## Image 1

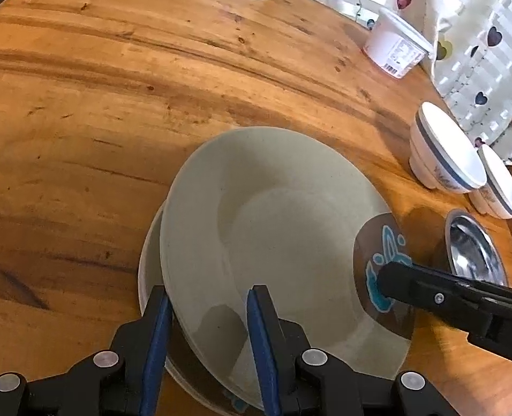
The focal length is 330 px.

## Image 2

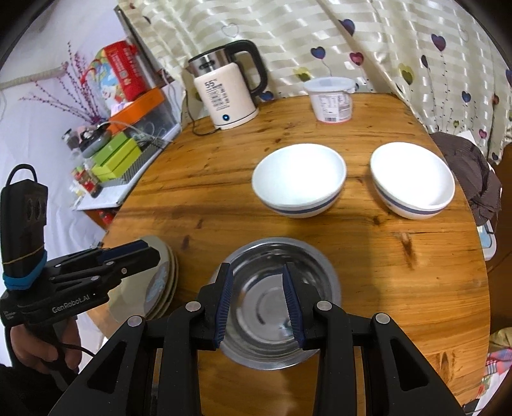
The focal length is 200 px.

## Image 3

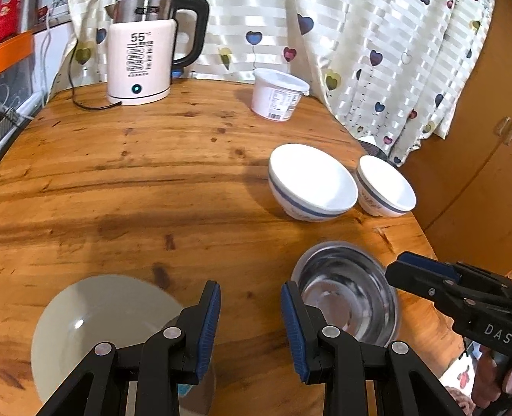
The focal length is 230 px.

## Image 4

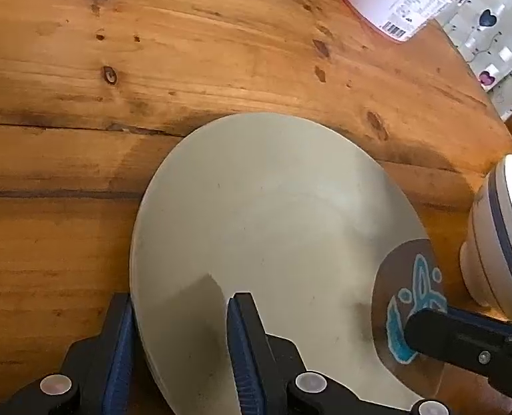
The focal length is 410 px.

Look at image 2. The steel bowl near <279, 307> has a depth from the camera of nineteen centimetres.
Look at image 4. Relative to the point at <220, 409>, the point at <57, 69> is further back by four centimetres.
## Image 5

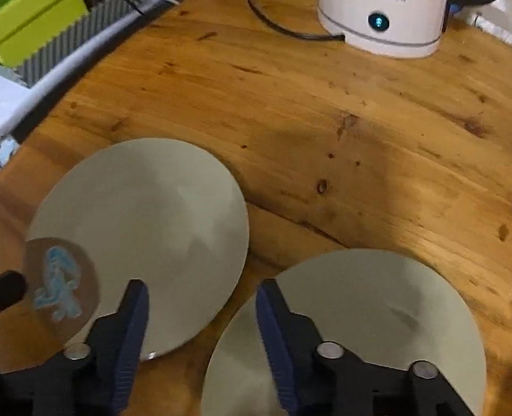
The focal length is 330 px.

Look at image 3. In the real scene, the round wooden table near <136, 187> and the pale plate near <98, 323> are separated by seventeen centimetres, point to point.
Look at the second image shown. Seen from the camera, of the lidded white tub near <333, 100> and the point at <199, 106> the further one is the point at <199, 106>.
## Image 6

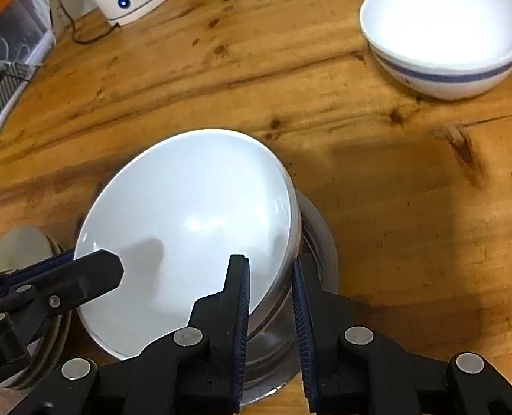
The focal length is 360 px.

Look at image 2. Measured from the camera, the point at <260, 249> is twenty centimetres away.
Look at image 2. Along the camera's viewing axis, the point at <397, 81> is thirty-four centimetres out.
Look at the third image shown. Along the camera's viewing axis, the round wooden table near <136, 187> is twenty-six centimetres out.
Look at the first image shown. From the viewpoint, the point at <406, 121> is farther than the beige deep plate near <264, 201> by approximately twenty-five centimetres.
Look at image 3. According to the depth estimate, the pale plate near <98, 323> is fourteen centimetres from the camera.
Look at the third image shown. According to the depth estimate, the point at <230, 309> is twenty centimetres from the camera.
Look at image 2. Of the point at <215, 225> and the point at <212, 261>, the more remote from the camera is the point at <215, 225>.
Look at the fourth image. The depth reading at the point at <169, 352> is eleven centimetres.
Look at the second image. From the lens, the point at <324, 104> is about thirty-four centimetres away.
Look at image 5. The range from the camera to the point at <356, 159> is twenty-two centimetres.
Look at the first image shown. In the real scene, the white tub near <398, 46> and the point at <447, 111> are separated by twenty-two centimetres, point to point.
